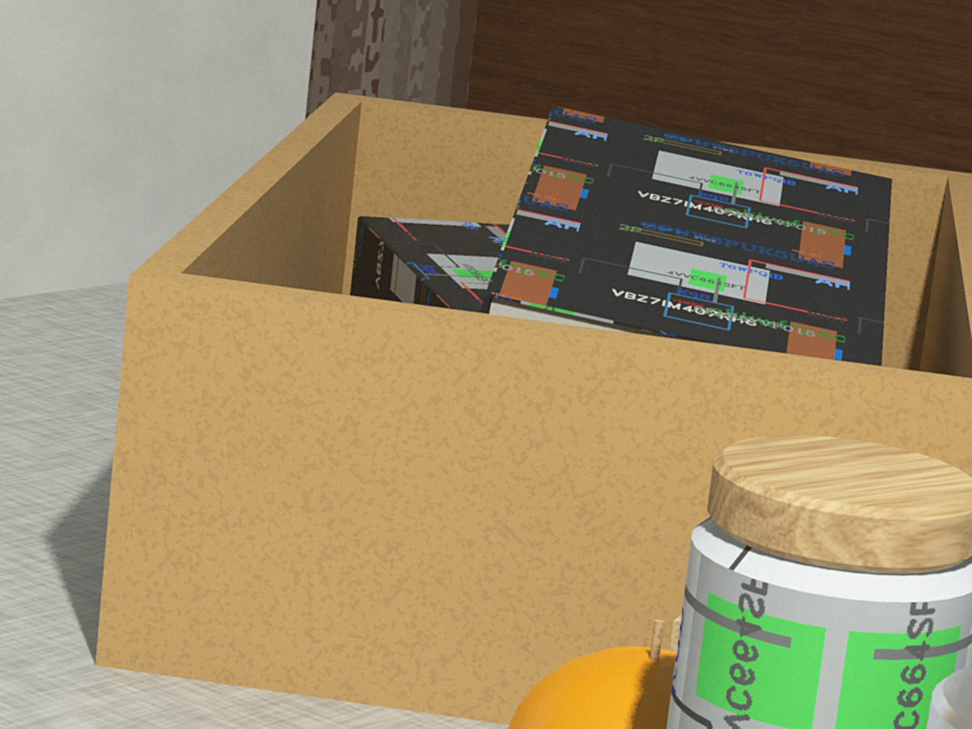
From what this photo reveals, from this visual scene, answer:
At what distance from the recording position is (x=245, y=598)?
0.964 metres

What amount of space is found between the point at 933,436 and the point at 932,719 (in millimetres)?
255

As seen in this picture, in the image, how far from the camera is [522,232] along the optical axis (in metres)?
1.078

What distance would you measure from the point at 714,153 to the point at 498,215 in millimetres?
148

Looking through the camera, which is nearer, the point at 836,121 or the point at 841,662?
the point at 841,662

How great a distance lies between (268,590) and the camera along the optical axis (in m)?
0.962

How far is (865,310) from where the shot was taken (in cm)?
106.9

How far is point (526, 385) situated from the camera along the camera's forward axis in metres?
0.939

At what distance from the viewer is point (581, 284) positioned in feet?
3.432

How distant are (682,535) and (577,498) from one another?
0.105 ft

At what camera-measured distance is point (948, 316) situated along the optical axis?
113.6 cm

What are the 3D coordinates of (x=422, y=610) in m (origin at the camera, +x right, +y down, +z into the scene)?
(-0.019, 0.072, 0.958)

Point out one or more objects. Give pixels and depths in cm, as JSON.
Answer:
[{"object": "book", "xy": [696, 242], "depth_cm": 109.7}]

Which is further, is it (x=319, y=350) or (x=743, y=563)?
(x=319, y=350)

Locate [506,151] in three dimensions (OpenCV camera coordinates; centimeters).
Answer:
(0.8, -8.5, 129.8)

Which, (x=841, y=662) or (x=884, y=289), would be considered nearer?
(x=841, y=662)

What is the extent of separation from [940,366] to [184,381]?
31.9 cm

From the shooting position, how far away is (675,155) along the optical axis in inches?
46.08
